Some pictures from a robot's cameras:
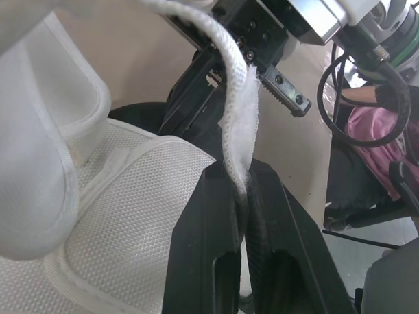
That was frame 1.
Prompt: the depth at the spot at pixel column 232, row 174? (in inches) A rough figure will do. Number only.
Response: 3

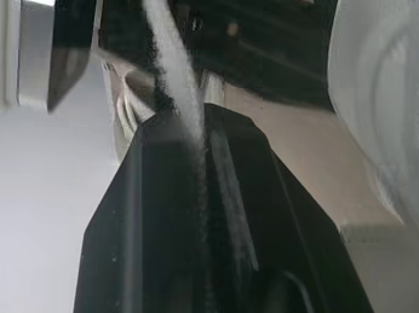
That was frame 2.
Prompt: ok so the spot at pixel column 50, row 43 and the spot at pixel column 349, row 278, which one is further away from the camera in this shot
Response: spot at pixel column 50, row 43

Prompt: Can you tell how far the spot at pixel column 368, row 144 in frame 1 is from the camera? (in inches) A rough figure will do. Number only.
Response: 8

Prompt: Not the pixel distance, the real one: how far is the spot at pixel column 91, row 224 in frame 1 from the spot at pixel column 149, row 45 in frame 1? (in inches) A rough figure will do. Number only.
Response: 7

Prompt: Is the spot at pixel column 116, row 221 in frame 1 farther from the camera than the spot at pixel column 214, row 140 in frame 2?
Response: Yes.

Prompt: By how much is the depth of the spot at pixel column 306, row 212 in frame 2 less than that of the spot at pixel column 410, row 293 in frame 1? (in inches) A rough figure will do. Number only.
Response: 6

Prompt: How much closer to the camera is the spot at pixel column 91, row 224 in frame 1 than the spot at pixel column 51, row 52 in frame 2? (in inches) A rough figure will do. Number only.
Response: 1

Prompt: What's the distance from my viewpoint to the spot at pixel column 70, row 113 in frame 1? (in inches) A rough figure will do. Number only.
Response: 4

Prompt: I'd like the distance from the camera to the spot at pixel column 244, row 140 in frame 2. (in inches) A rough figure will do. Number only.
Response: 3

